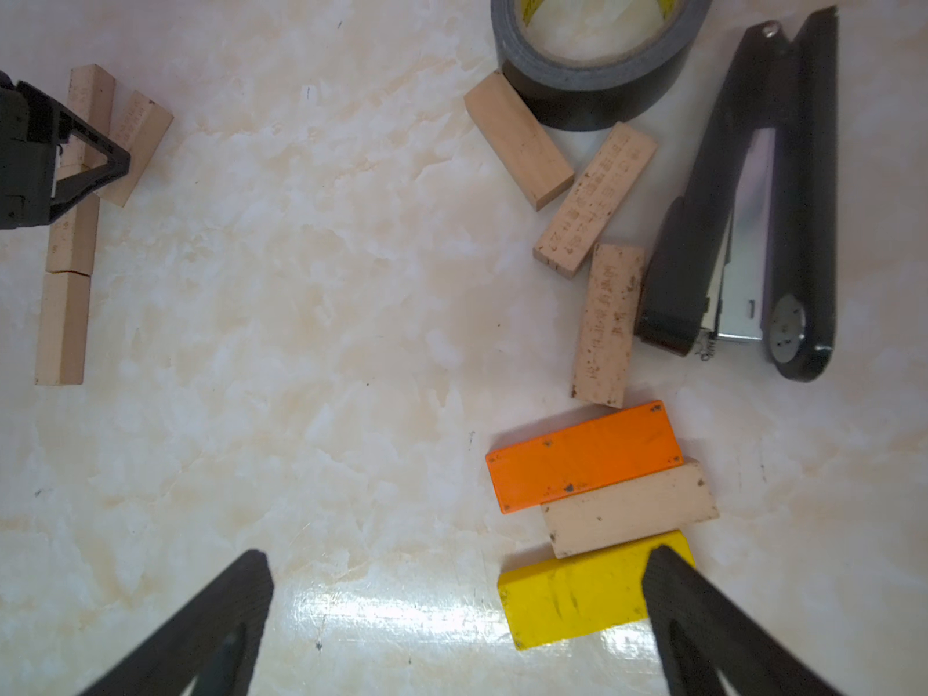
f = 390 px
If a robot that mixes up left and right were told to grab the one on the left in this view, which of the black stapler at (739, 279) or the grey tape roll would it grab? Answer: the black stapler
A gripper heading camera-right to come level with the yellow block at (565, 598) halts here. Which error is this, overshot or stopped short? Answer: stopped short
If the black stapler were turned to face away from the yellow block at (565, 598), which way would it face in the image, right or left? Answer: right
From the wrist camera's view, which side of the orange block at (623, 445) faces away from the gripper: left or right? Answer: right
